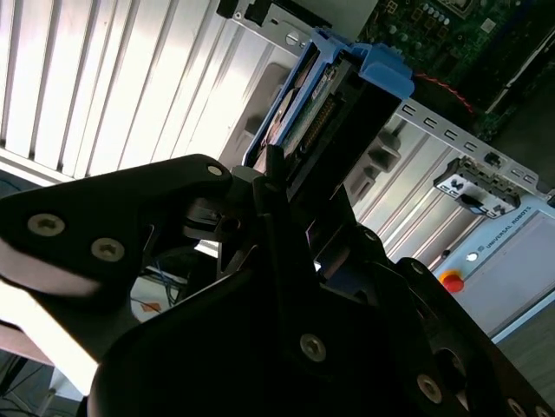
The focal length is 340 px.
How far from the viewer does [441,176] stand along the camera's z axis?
0.36m

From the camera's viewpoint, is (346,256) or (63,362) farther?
(346,256)

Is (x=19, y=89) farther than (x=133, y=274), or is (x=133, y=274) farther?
(x=19, y=89)

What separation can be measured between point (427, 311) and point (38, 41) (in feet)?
1.67

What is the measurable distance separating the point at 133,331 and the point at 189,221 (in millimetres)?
47

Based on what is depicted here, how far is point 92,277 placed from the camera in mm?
64

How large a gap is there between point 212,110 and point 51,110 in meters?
0.22

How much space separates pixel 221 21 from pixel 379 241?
369 mm

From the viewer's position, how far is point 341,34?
10.31 inches

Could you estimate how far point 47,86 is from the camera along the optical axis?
438 millimetres

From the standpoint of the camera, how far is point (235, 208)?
109 millimetres

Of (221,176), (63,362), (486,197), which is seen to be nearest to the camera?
(63,362)

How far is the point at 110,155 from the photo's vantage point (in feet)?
1.59

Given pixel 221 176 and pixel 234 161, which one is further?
pixel 234 161

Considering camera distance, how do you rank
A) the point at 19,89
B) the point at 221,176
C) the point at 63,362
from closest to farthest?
the point at 63,362
the point at 221,176
the point at 19,89

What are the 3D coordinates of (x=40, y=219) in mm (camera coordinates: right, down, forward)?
(-48, 3, 69)

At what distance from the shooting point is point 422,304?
10.6 centimetres

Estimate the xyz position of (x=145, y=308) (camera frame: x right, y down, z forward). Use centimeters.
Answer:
(-62.6, 48.6, 162.5)

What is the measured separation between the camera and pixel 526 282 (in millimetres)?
561

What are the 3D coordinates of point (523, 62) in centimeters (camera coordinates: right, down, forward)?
(24.2, -14.1, 33.3)

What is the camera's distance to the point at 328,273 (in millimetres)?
124

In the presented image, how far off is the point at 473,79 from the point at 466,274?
0.975ft

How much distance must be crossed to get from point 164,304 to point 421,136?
4.753ft
